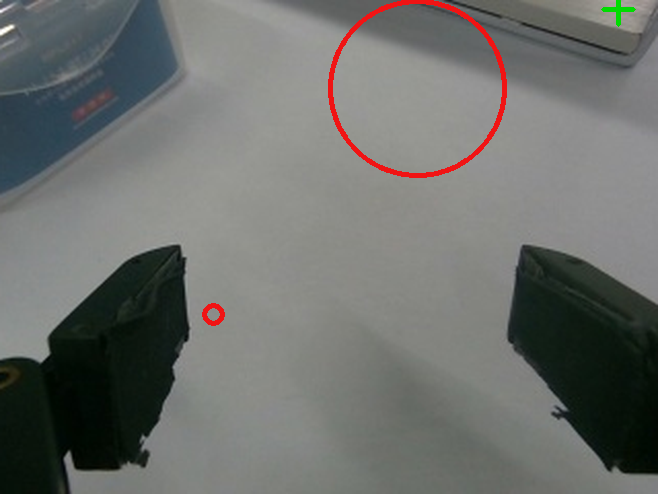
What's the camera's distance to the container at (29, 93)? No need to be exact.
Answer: The container at (29, 93) sits about 163 mm away.
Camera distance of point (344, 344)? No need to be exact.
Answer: Somewhere near 147 mm.
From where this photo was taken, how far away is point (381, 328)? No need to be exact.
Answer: Around 150 mm.
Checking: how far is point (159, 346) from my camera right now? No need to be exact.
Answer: Approximately 78 mm.
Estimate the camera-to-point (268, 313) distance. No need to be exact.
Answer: Approximately 152 mm.
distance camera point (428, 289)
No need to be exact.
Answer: Somewhere near 158 mm.
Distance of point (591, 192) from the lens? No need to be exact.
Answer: I'd estimate 178 mm.
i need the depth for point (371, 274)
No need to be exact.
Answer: Roughly 160 mm from the viewpoint.
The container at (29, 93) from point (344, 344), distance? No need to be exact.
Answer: ~149 mm
